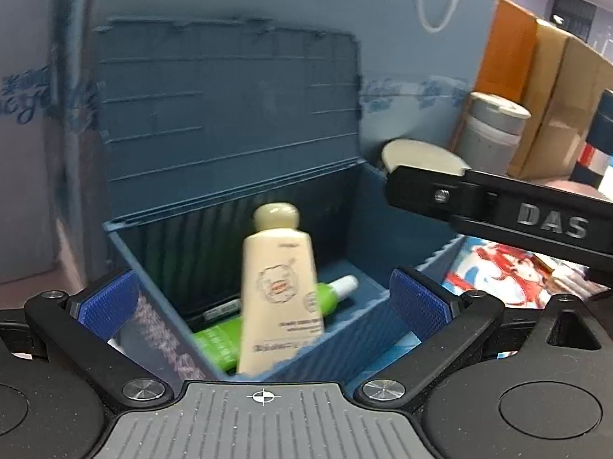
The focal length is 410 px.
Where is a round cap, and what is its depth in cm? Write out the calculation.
Position in the image: (277, 216)
Opposite edges: (253, 217), (298, 214)
Size in pixels = sqrt((298 - 253)^2 + (217 - 214)^2) = 45 px
Actual size ≈ 2.8 cm
Distance from the camera = focal length * actual size / size in pixels = 410 * 2.8 / 45 = 25.5 cm
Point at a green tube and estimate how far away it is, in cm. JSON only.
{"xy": [221, 343], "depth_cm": 23.4}
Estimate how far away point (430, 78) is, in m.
0.396
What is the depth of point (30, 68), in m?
0.197
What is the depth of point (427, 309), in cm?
10.9
